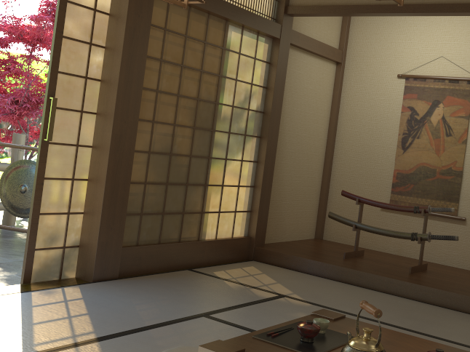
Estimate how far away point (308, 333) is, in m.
2.687
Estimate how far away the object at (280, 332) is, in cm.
281.0
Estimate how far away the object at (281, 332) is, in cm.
279.9
